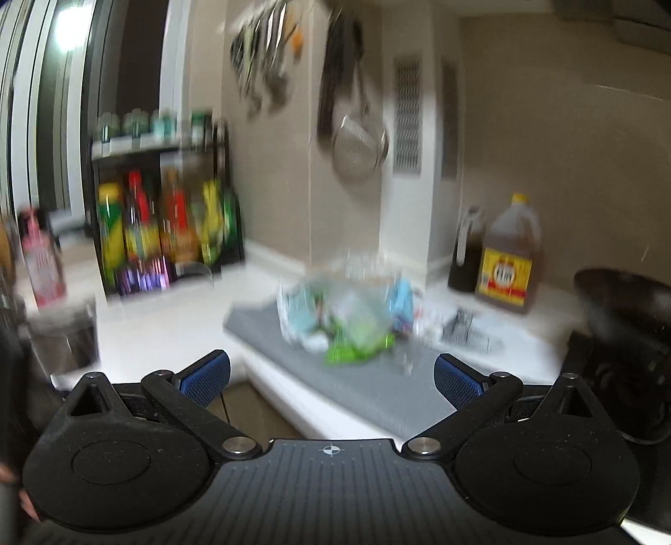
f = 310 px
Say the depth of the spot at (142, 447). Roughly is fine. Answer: 5 centimeters
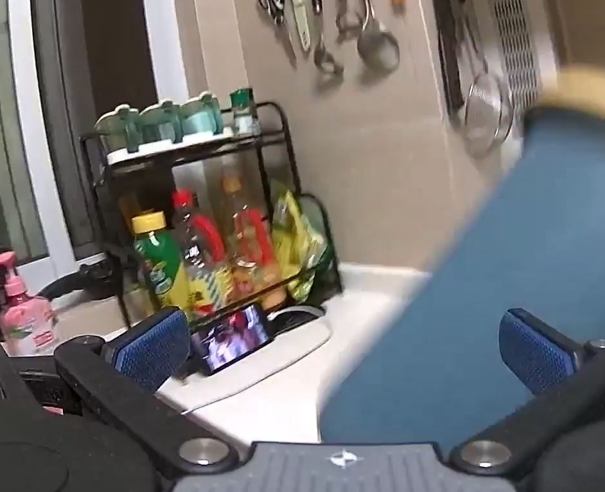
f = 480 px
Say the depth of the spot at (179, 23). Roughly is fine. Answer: 109 centimeters
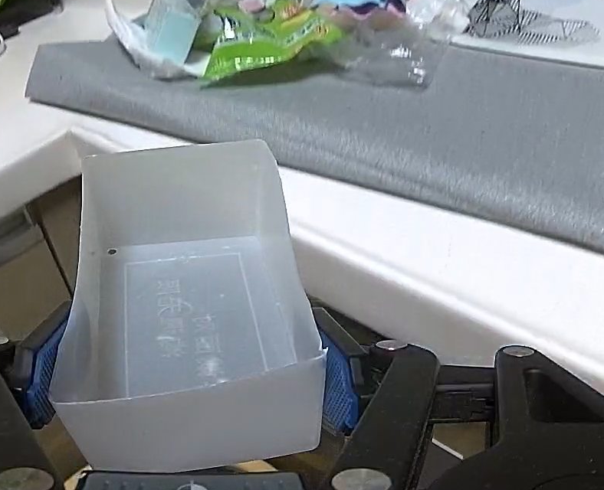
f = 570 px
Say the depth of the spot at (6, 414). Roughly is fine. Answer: 7 centimeters
